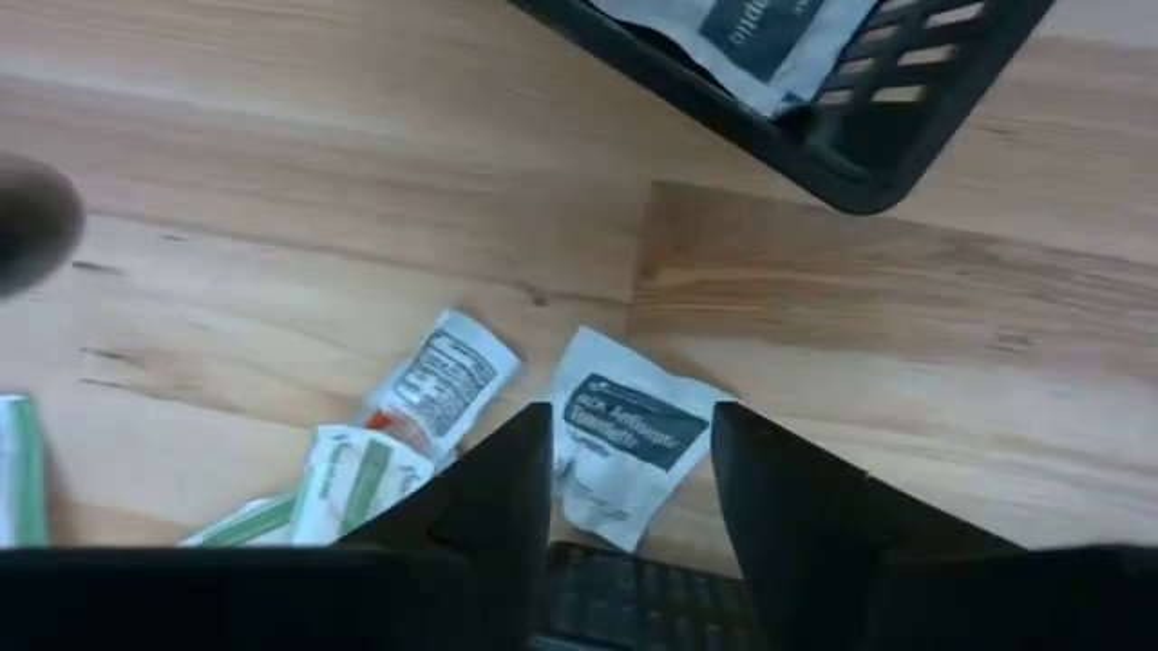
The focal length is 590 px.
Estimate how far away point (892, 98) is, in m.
0.099
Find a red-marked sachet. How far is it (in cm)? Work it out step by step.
Location: (435, 380)
Opposite edges: (400, 440), (485, 329)
Size in the image = √((485 - 400)² + (440 - 329)²) = 140 px
True size ≈ 4.1 cm
Depth = focal length × true size / size in the image = 590 × 4.1 / 140 = 17.3 cm
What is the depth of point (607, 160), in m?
0.145
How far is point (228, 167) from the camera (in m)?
0.156
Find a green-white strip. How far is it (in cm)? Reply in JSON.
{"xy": [344, 480], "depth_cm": 16.8}
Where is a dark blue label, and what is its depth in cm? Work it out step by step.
Location: (625, 420)
Opposite edges: (572, 393), (687, 446)
Size in the image = √((687 - 572)² + (446 - 393)²) = 127 px
True size ≈ 3.5 cm
Depth = focal length × true size / size in the image = 590 × 3.5 / 127 = 16.3 cm
